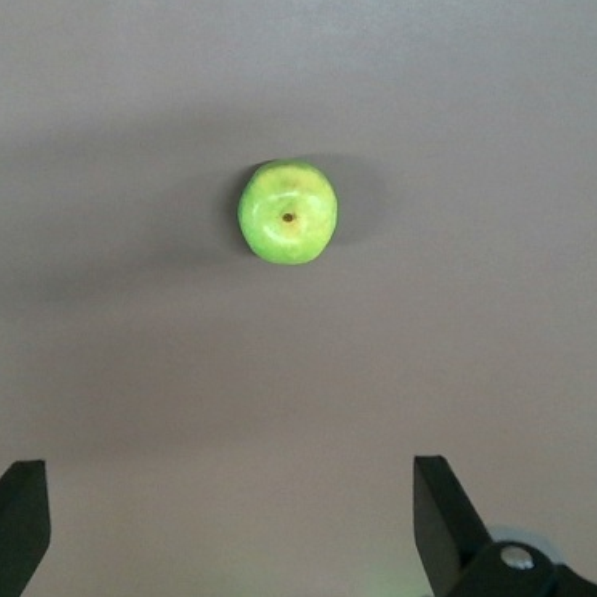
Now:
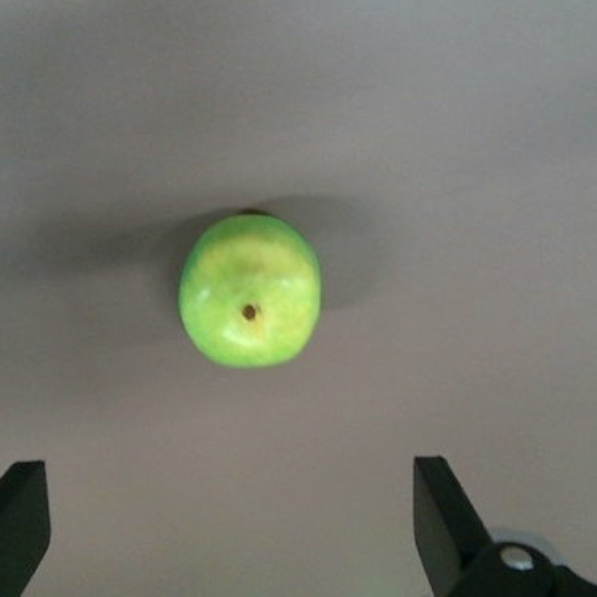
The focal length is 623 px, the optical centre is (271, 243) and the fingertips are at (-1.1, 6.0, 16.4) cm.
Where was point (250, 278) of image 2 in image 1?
[290, 191]
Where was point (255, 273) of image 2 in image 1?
[294, 187]
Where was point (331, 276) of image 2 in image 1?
[344, 215]
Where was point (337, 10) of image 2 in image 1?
[356, 25]
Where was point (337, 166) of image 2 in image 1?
[353, 131]
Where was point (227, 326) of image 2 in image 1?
[271, 226]
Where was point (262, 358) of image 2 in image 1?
[295, 252]
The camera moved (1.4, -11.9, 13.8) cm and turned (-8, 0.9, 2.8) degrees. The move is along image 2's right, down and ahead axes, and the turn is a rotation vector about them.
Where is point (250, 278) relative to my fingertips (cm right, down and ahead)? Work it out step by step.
Same point in image 1: (290, 191)
Lens distortion: small
With the camera's turn undone = (290, 191) rotated by (8, -0.9, -2.8) degrees = (276, 101)
Shift in y = 101 - 278 = -177 px
Pixels from centre = 101 - 243 = -142 px
Depth = (focal length * move down - pixels from centre * move ahead) / shift = (623 * (-11.9) - (-142) * 13.8) / (-177) = (-7413.7 - (-1959.6)) / (-177) = -5454.1 / (-177) = 30.8 cm
Right of the camera = (x - centre x) * depth / focal length = (250 - 271) * 30.8 / 623 = -1.0 cm
Down from the camera = (y - centre y) * depth / focal length = (278 - 243) * 30.8 / 623 = 1.7 cm
Offset = (right, down, depth) - fingertips = (-1.0, 1.7, 30.8) - (-1.1, 6.0, 16.4) = (0.1, -4.3, 14.4) cm
Between the fingers? no
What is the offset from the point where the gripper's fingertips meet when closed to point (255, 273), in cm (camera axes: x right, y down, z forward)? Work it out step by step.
Same point in image 1: (294, 187)
Lens distortion: small
With the camera's turn undone = (294, 187) rotated by (8, -0.9, -2.8) degrees = (280, 97)
Shift in y = 97 - 273 = -176 px
Pixels from centre = 97 - 243 = -146 px
Depth = (focal length * move down - pixels from centre * move ahead) / shift = (623 * (-11.9) - (-146) * 13.8) / (-176) = (-7413.7 - (-2014.8)) / (-176) = -5398.9 / (-176) = 30.7 cm
Right of the camera = (x - centre x) * depth / focal length = (255 - 271) * 30.7 / 623 = -0.8 cm
Down from the camera = (y - centre y) * depth / focal length = (273 - 243) * 30.7 / 623 = 1.5 cm
Offset = (right, down, depth) - fingertips = (-0.8, 1.5, 30.7) - (-1.1, 6.0, 16.4) = (0.3, -4.5, 14.3) cm
Between the fingers? no
